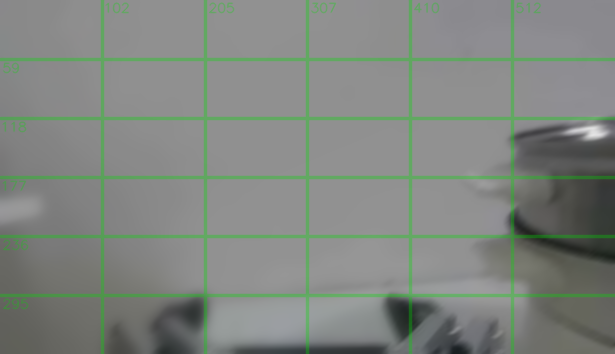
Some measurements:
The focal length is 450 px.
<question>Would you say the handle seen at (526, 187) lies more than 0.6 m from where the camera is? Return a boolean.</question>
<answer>False</answer>
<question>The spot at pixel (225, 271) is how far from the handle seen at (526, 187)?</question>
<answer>0.47 m</answer>
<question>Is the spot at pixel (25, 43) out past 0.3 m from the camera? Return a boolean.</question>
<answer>True</answer>
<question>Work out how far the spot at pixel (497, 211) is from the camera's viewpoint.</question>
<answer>0.67 m</answer>
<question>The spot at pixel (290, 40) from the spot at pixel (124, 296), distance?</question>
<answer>0.46 m</answer>
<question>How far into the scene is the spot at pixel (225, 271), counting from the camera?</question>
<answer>0.67 m</answer>
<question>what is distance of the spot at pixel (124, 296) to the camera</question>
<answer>0.68 m</answer>
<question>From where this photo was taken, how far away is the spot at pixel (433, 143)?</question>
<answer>0.66 m</answer>
